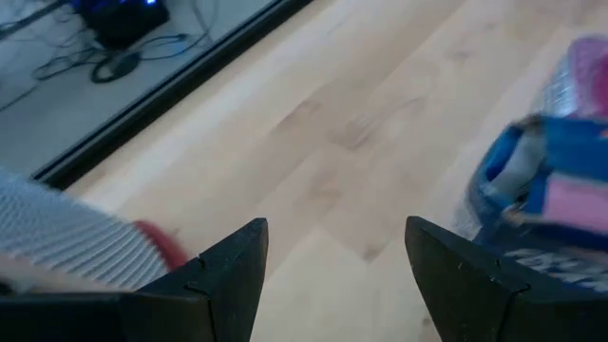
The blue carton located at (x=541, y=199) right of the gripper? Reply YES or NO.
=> YES.
